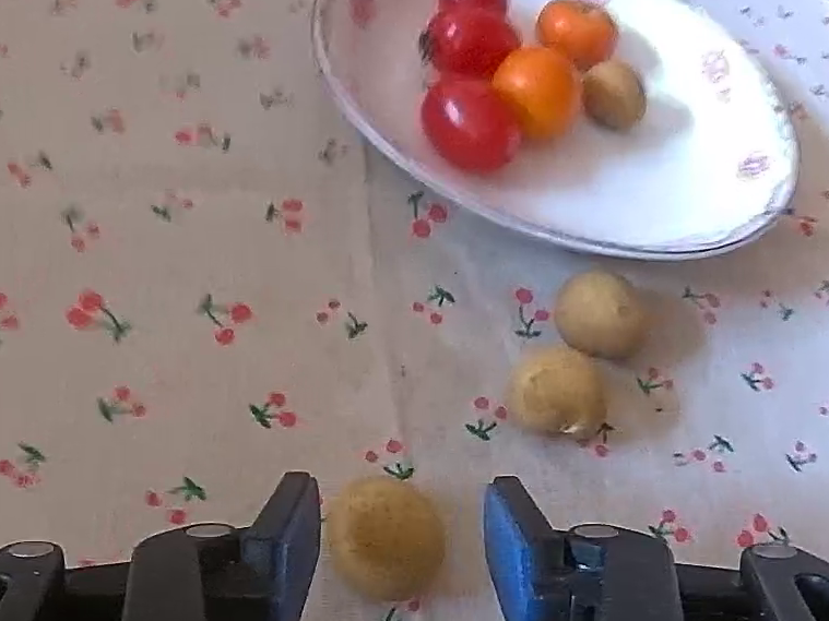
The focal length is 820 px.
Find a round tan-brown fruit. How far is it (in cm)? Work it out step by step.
Pixel: (382, 526)
Endpoints: (385, 476), (385, 599)
Apparent size = 599 - 476 = 123 px
Actual size ≈ 3.1 cm
Distance = focal length × actual size / apparent size = 820 × 3.1 / 123 = 20.7 cm
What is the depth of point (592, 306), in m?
0.23
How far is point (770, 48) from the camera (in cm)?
38.4
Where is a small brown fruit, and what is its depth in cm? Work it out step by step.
Pixel: (558, 389)
Endpoints: (509, 386), (605, 395)
Apparent size = √((605 - 509)² + (395 - 386)²) = 96 px
Actual size ≈ 2.7 cm
Distance = focal length × actual size / apparent size = 820 × 2.7 / 96 = 23.1 cm
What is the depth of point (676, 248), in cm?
23.8
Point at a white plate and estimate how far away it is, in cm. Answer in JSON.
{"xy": [703, 171], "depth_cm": 29.7}
